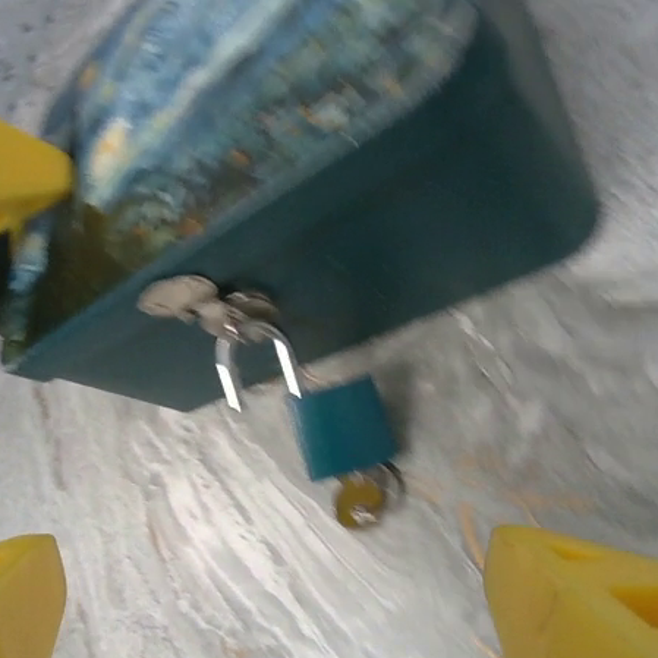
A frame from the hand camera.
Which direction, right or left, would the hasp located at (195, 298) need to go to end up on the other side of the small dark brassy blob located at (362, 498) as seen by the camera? right
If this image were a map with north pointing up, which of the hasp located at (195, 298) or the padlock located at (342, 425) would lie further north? the hasp
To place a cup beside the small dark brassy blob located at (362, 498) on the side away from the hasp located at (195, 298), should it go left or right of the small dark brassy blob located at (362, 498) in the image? right
